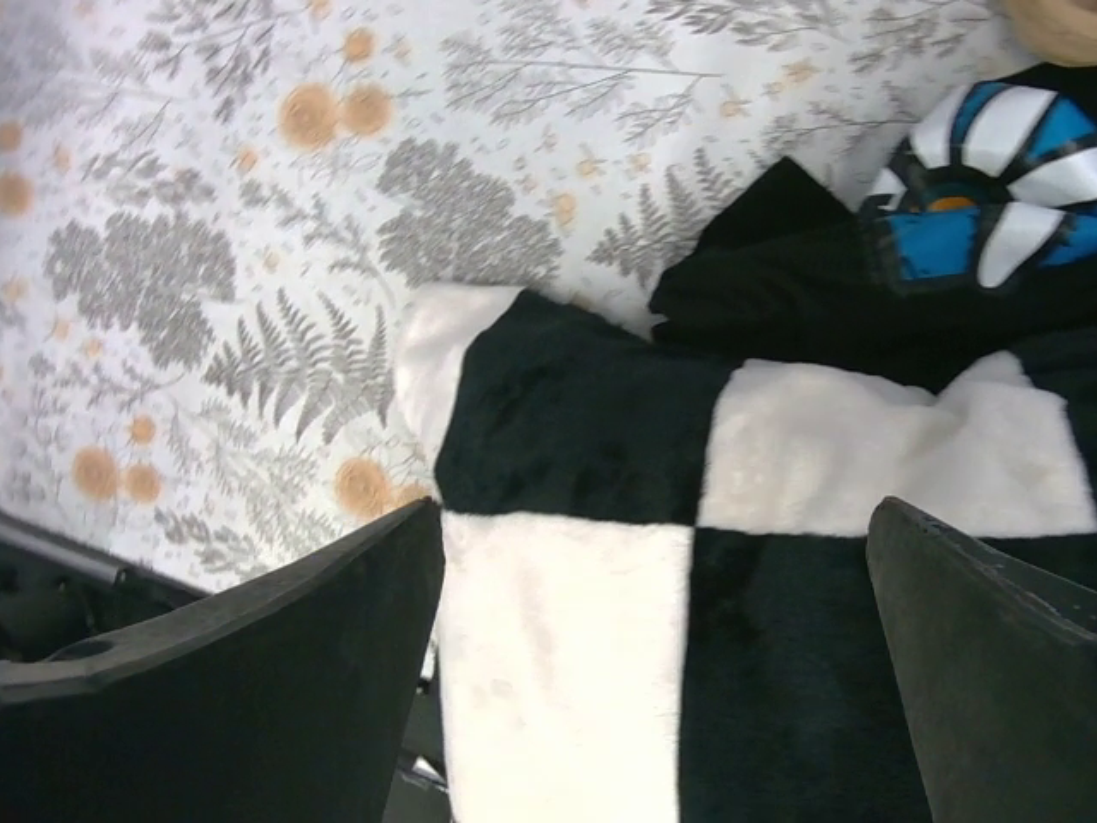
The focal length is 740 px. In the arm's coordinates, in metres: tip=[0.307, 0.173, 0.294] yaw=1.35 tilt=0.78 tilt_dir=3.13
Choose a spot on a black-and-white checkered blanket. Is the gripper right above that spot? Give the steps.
Black-and-white checkered blanket: at (664, 479)
Spot straight below the gripper: (737, 422)
Error right in the image ≈ -0.029 m
Error up in the image ≈ -0.023 m
Image right, in the arm's axes = (cos(yaw), sin(yaw)) = (cos(1.35), sin(1.35)) = (0.219, 0.976)
Image up, in the arm's axes = (-sin(yaw), cos(yaw)) = (-0.976, 0.219)
Move = error right × image right + error up × image up = -0.029 × (0.219, 0.976) + (-0.023) × (-0.976, 0.219) = (0.016, -0.033) m
Goal = tip + move = (0.307, 0.173) + (0.016, -0.033) = (0.323, 0.140) m
Distance to move = √(0.016² + (-0.033)²) = 0.037 m
Lined up (within 0.02 m)? 0.037 ≥ 0.02, so no
